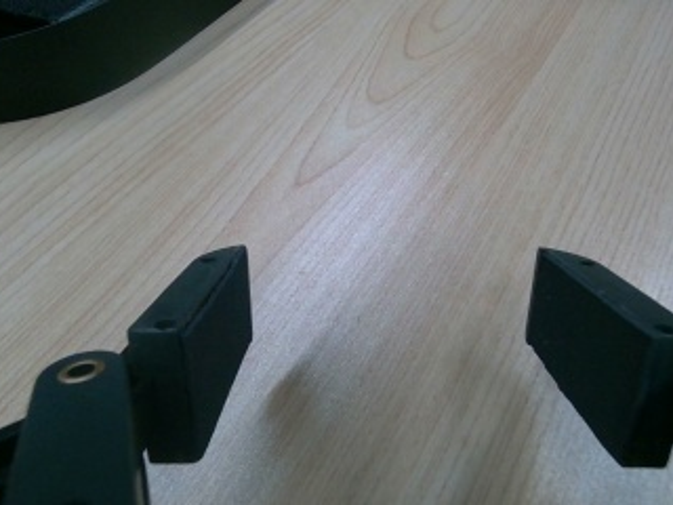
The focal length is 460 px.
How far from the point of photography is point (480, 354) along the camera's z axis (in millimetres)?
114

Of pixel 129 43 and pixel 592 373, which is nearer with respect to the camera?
pixel 592 373

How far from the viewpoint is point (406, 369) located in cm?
11.4

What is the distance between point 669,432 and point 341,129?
0.423 feet

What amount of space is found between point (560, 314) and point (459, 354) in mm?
35

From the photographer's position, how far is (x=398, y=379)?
0.369 feet

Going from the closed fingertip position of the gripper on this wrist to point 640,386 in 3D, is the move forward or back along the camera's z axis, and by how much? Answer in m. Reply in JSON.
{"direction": "back", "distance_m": 0.048}

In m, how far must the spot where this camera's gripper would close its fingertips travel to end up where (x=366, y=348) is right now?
0.018

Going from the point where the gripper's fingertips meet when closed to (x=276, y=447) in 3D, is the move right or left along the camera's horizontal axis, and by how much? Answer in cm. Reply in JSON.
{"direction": "left", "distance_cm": 2.6}

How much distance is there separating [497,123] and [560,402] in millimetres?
96

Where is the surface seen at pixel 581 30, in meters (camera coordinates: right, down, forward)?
(0.099, -0.090, 0.181)

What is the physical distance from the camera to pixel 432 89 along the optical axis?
0.558 ft

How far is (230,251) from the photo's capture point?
0.095 meters

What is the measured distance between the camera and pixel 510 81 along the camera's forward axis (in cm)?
16.8

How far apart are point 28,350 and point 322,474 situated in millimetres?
88

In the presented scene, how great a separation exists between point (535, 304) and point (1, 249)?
15.9 cm

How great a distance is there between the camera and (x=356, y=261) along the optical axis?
132 millimetres

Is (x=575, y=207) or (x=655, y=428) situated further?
(x=575, y=207)

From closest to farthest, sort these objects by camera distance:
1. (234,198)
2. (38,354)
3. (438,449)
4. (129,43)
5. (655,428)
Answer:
(655,428)
(438,449)
(38,354)
(234,198)
(129,43)

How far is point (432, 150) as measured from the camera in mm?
153

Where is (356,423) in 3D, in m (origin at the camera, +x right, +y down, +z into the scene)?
(0.005, 0.041, 0.108)

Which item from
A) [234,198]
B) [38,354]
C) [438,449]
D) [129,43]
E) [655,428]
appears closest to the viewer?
[655,428]

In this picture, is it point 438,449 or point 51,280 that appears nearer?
point 438,449

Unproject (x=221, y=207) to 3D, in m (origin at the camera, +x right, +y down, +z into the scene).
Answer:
(-0.037, -0.015, 0.148)

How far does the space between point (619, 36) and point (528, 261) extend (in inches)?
4.61

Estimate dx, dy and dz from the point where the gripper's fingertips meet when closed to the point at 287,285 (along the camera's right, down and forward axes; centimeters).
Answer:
(-2.6, 0.2, 1.7)

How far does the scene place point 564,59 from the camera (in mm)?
172
